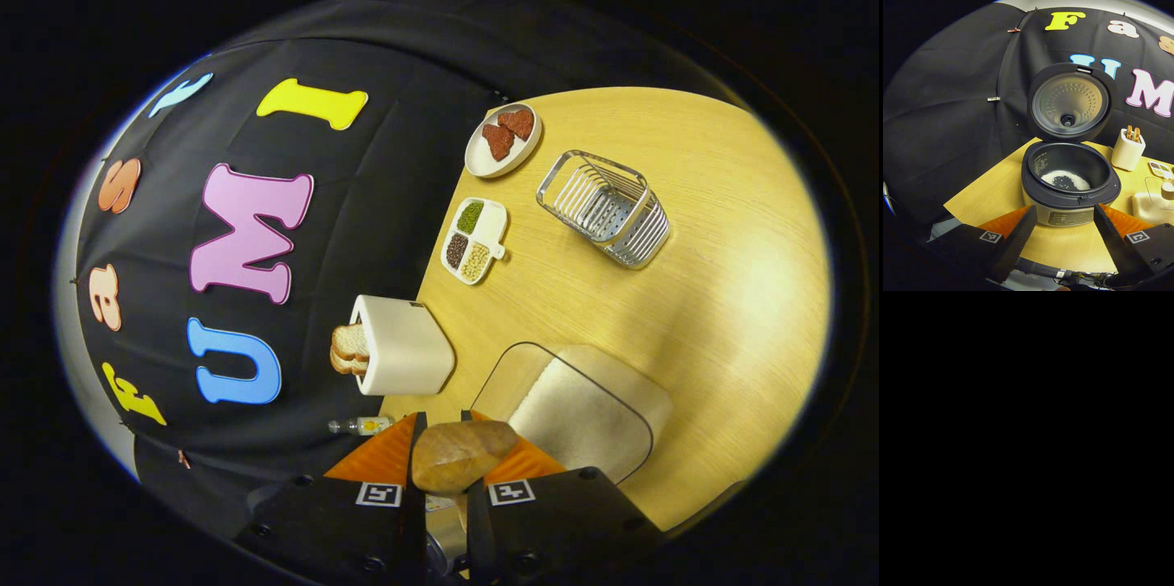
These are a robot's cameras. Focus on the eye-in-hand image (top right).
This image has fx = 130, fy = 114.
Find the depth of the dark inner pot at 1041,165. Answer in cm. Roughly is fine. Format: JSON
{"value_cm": 39}

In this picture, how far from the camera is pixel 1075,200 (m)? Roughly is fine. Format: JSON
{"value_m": 0.20}

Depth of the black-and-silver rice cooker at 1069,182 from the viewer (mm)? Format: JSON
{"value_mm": 366}

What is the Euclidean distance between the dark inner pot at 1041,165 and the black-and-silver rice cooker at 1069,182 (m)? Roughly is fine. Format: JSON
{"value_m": 0.10}

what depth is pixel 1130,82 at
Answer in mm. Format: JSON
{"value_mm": 491}

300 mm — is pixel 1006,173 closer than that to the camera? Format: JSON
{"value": false}

